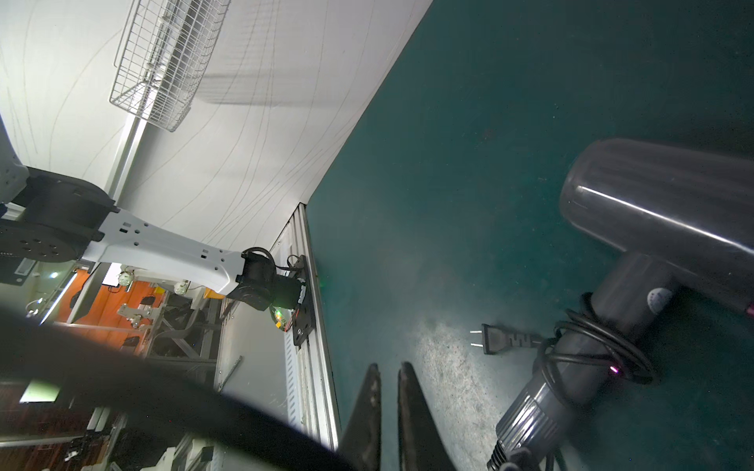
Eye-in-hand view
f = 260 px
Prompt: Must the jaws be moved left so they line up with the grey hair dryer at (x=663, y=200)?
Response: No

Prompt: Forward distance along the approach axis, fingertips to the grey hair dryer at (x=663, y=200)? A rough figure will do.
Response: Estimated 0.09 meters.

